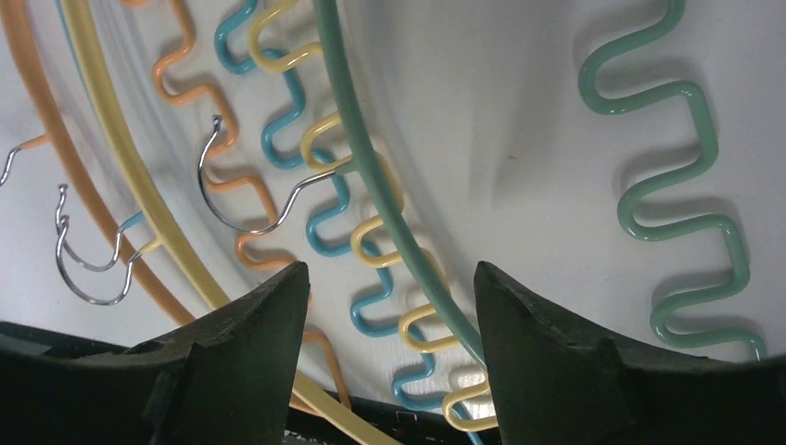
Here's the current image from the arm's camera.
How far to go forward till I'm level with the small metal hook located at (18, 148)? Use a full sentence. Along where the gripper points, the separation between its tips and the small metal hook located at (18, 148) is 10.1 cm.
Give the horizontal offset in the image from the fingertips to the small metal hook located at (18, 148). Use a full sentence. The left/right displacement of the small metal hook located at (18, 148) relative to the tool tip is 22.2 cm to the left.
